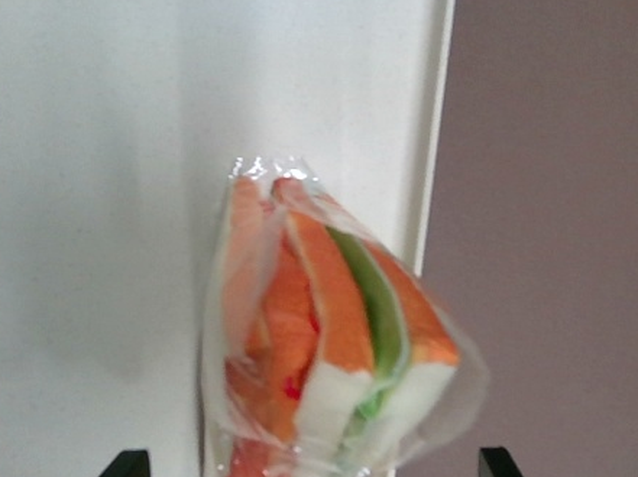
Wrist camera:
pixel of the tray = (61, 130)
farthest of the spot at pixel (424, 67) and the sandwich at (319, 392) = The spot at pixel (424, 67).
